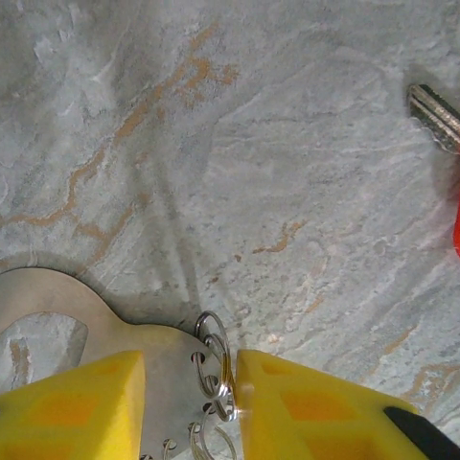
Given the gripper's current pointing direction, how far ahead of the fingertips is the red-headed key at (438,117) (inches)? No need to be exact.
About 1 inch, forward only.
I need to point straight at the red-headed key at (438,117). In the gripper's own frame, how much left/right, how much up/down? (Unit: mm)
Shift 62 millimeters to the right and 57 millimeters up.
